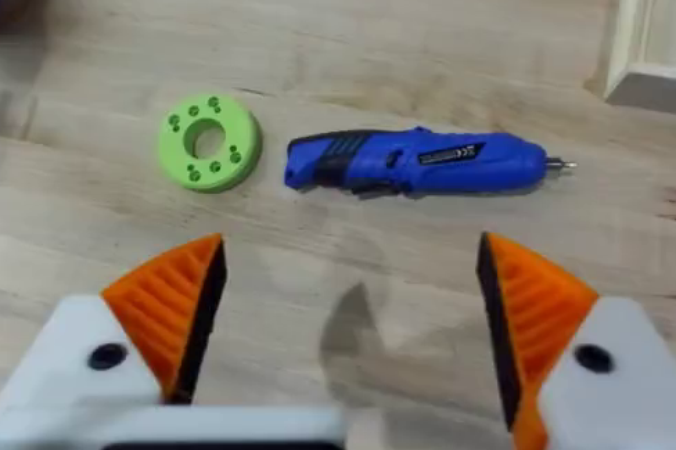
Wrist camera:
As far as I can tell, the blue screwdriver at <366, 162> is 39.7 cm from the camera.
The physical length of the blue screwdriver at <366, 162> comes to roughly 22.3 cm.
Edge to edge, the green disc at <207, 173> spans 8.5 cm.
Width-wise, the blue screwdriver at <366, 162> comes in at 4.9 cm.
The green disc at <207, 173> has a depth from the camera of 43.2 cm.
